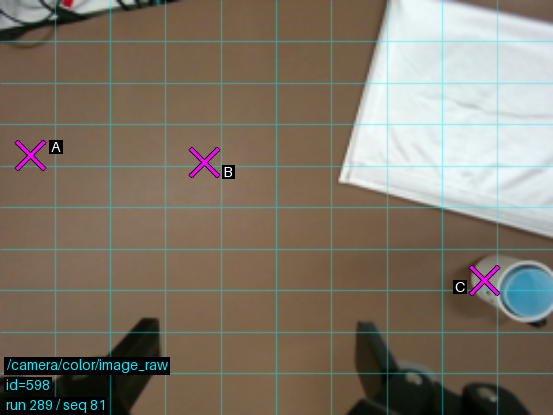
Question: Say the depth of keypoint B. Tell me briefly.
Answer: Depth: 61.4cm.

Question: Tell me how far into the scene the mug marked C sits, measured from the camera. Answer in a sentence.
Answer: That's 56.2cm.

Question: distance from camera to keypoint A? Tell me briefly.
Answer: Close to 62.5cm.

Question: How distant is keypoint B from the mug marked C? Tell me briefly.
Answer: Somewhere around 52.8cm.

